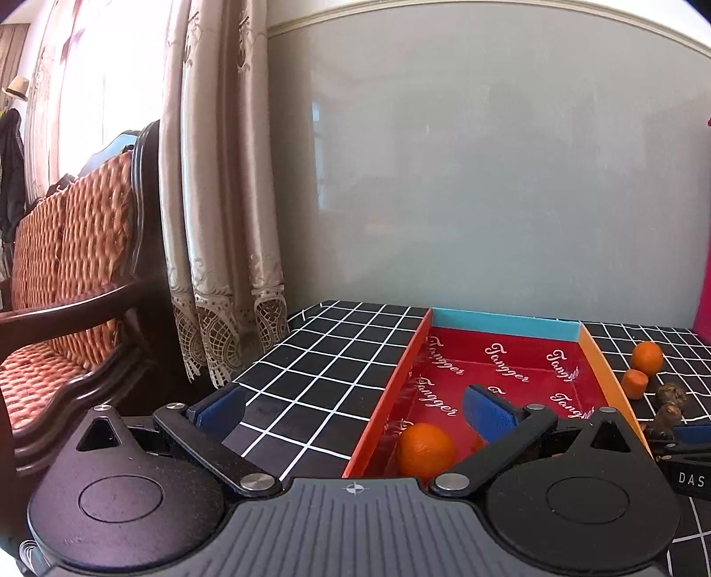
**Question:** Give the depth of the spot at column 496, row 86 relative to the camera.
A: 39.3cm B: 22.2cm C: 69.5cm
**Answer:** A

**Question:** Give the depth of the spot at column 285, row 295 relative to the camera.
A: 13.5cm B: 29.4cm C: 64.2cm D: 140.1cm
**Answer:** C

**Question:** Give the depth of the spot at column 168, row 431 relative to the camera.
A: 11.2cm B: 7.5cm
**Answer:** B

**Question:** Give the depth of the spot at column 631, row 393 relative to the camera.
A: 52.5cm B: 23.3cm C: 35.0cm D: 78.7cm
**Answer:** B

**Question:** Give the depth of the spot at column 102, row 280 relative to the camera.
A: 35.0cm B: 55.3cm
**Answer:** B

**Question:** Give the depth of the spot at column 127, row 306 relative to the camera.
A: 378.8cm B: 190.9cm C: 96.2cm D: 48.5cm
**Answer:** D

